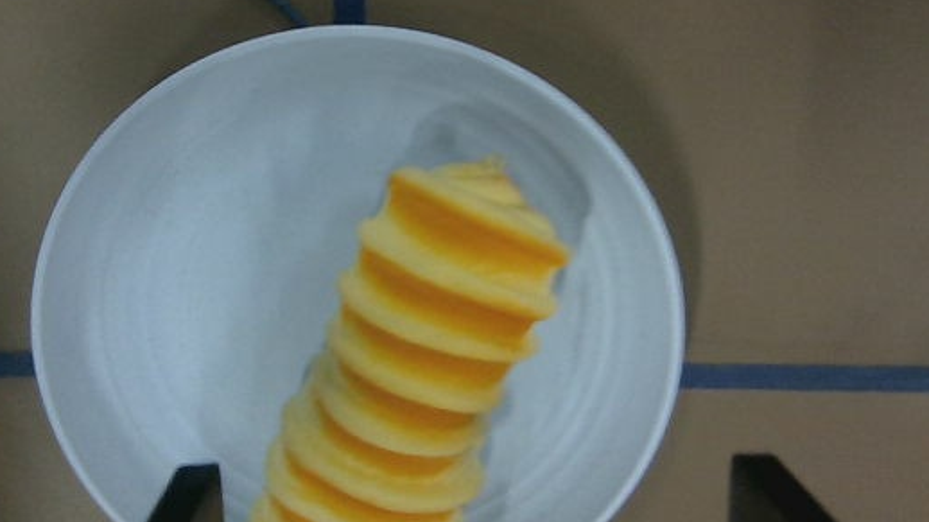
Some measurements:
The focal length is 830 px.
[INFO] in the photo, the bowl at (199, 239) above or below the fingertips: above
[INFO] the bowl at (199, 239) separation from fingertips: 0.14 m
